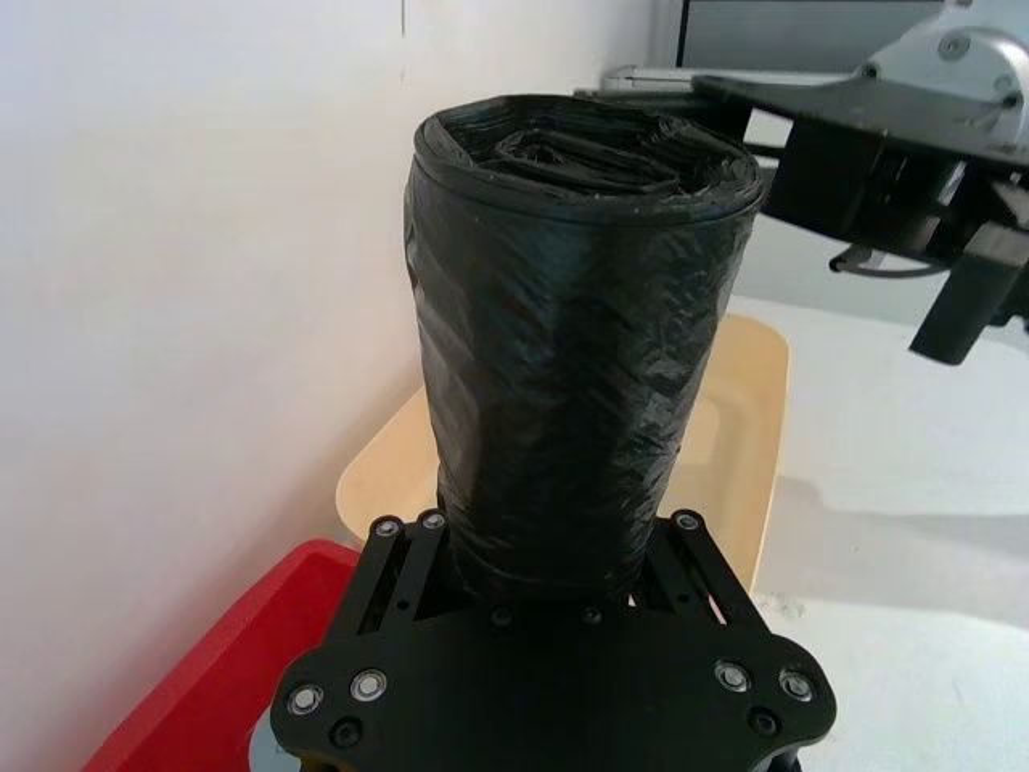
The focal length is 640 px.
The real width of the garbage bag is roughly 4.3cm.
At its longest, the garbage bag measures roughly 9.2cm.
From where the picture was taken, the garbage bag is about 7.3cm away.
